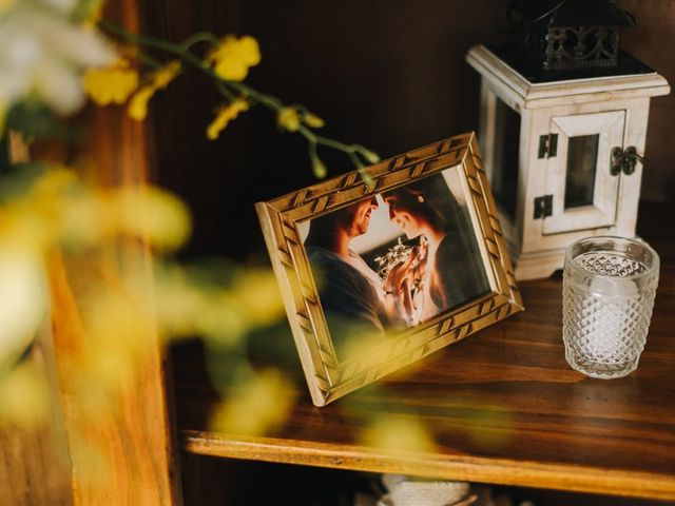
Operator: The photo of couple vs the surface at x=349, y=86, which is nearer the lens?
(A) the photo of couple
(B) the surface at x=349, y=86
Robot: (A)
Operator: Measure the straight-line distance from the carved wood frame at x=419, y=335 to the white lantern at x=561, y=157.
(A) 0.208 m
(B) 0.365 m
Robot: (A)
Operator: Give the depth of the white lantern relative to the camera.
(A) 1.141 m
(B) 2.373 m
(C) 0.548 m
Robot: (A)
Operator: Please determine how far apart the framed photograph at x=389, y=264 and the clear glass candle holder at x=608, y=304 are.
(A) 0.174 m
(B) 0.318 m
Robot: (A)
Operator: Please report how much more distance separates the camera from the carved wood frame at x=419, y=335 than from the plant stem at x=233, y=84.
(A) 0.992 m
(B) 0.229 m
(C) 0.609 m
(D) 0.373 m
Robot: (B)
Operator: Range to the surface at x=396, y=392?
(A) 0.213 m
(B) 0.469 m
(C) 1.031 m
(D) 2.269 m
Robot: (C)
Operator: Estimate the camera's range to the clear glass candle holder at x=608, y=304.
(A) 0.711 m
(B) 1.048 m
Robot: (B)
